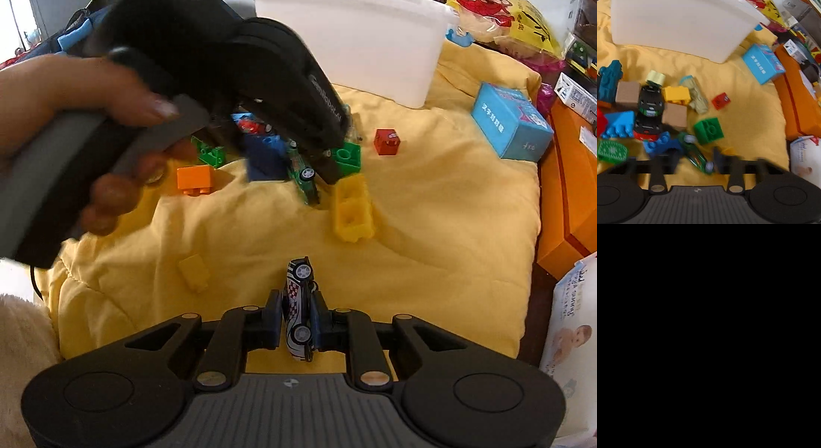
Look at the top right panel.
Operator: Let me know the depth of the green toy car at (695, 155). Roughly is fine.
Robot: 15 cm
Operator: Need the yellow brick at (677, 94)'s length. Roughly is fine.
Robot: 4 cm
Operator: Measure how far the teal brick at (610, 80) and the green brick at (709, 130) are from each other. Roughly is fine.
Robot: 14 cm
Operator: Give the depth of the yellow brick at (677, 94) relative to the camera. Roughly is fine.
Robot: 17 cm
